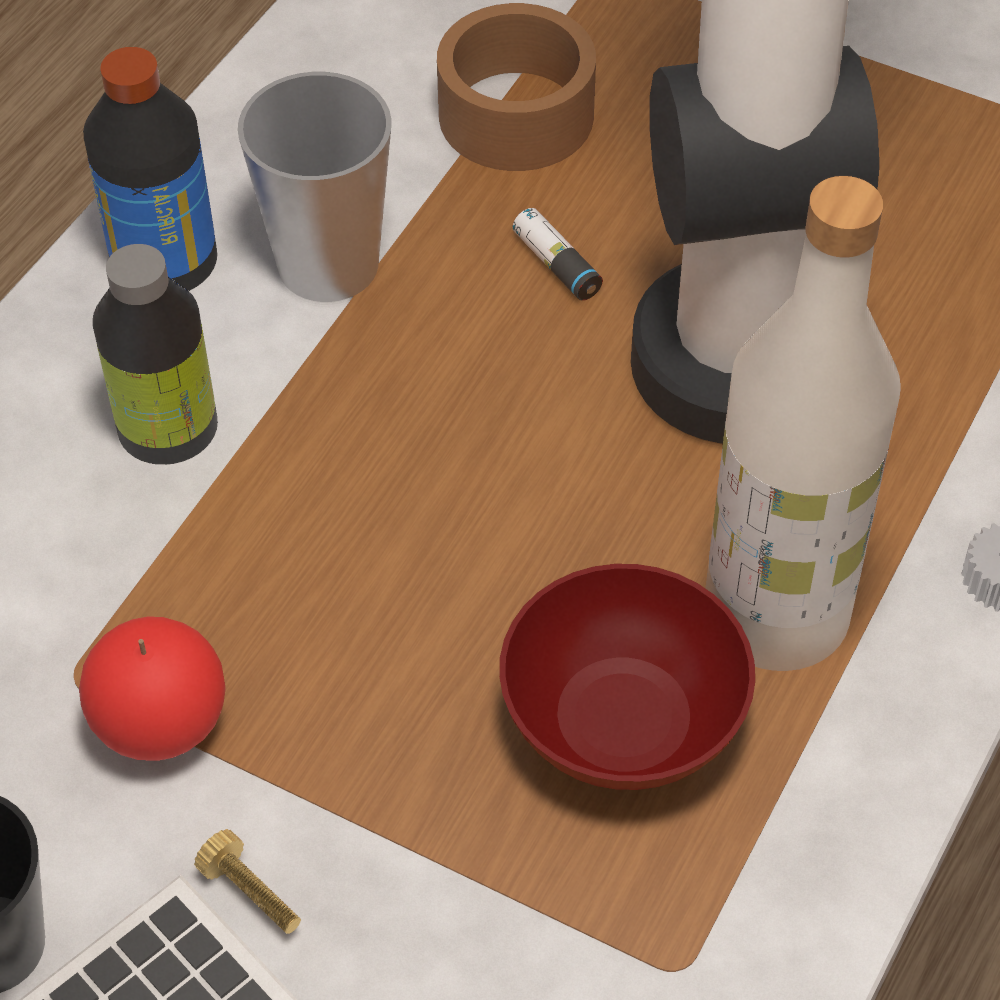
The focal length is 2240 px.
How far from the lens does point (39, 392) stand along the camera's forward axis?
4.105 ft

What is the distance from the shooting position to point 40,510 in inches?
47.36

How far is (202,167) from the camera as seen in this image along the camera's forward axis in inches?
49.17

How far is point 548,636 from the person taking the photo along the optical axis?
112.3 cm

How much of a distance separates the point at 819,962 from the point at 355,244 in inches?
18.59

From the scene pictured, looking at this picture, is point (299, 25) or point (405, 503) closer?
point (405, 503)

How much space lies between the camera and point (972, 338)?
1.269m

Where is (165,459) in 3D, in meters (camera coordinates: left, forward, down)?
(0.182, 1.217, -0.022)

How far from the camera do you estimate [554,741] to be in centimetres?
110.2

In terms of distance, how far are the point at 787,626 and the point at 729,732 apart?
0.072m

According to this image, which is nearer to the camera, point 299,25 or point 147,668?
point 147,668

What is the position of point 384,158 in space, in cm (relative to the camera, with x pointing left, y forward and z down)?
(6.3, 121.6, -18.5)

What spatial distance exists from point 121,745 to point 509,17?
53.6 cm

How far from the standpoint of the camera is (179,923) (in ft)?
3.414

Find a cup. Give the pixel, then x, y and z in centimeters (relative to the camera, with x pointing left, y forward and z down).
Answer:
[323, 210], at (9.6, 121.4, -15.7)

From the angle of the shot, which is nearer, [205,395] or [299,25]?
[205,395]

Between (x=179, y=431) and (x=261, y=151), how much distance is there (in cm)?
16.9

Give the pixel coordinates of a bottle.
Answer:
(150, 168)

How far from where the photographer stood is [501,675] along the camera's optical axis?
1.083 metres
